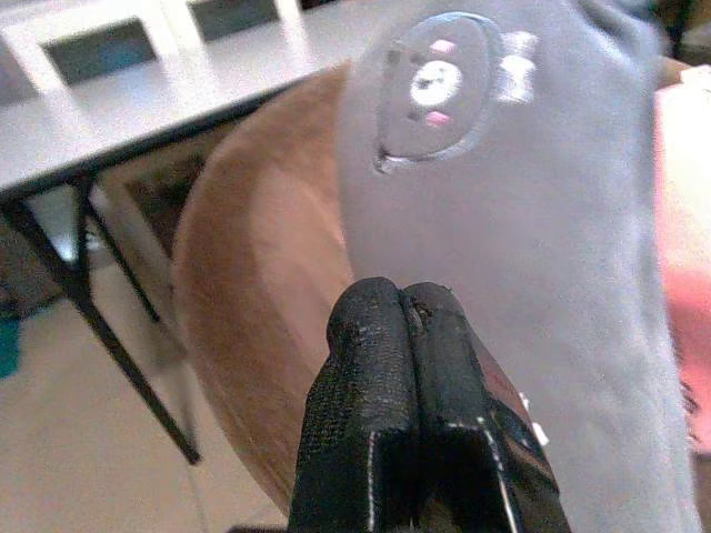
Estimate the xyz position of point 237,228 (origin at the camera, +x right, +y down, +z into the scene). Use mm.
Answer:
(-129, -37, 473)

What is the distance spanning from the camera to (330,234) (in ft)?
1.780

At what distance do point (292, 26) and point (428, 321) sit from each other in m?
1.140

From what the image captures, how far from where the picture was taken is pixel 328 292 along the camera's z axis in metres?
0.486

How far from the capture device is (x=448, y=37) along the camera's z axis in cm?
17.0

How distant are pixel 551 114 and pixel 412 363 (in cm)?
12.2

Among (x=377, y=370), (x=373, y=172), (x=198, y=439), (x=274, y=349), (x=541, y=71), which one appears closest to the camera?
(x=377, y=370)

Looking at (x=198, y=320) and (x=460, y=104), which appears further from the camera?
(x=198, y=320)

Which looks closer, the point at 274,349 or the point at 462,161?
the point at 462,161

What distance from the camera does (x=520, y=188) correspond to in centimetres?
15.8

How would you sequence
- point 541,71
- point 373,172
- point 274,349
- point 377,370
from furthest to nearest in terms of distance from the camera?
point 274,349 → point 373,172 → point 541,71 → point 377,370

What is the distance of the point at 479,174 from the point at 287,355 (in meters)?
0.280

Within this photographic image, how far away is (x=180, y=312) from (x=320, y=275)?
0.145 meters

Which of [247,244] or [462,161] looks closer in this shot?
[462,161]

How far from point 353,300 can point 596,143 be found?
0.117m

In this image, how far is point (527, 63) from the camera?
0.508 ft

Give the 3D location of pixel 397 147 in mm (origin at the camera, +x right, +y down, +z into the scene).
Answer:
(14, -47, 185)

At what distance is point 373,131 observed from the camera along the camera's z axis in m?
0.196

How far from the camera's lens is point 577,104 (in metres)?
0.154

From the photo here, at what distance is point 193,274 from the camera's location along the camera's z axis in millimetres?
447

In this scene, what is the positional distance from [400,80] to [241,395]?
294mm

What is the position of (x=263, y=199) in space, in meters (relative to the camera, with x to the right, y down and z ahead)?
(-0.109, -0.072, 0.508)

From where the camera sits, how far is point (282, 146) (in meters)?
0.568
